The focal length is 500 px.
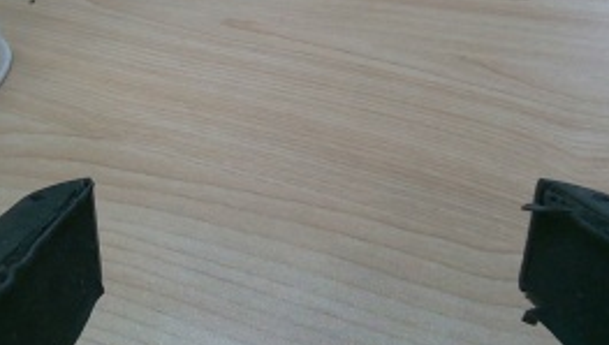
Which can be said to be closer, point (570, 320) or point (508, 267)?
point (570, 320)

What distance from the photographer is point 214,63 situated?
0.234 meters

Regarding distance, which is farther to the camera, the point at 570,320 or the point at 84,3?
the point at 84,3

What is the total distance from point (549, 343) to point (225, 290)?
9.6 cm

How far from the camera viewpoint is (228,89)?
0.221m

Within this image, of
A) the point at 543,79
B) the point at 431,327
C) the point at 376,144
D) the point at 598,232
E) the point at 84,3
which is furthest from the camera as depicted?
the point at 84,3

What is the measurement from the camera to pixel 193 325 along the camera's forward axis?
152 millimetres

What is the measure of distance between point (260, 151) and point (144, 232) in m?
0.054

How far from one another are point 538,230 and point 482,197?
9.1 centimetres

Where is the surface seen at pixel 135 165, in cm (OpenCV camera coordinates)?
(-6.7, -0.3, 19.4)

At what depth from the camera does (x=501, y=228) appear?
17.2cm

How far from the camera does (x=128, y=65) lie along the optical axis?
23.5 cm

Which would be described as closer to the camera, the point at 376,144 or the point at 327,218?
the point at 327,218

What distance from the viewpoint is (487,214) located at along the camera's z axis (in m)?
0.176

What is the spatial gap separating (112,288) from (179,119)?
0.079m

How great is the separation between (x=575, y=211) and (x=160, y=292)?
121 millimetres

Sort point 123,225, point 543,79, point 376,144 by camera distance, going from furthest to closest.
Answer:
point 543,79
point 376,144
point 123,225

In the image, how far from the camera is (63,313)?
7.9cm

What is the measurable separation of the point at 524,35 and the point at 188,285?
0.616ft

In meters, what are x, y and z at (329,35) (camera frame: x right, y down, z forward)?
(0.012, -0.066, 0.245)

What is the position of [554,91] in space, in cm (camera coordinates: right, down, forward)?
(10.2, -3.3, 21.4)

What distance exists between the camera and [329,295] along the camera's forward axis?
0.518ft

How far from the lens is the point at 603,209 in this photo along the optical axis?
8.2 centimetres
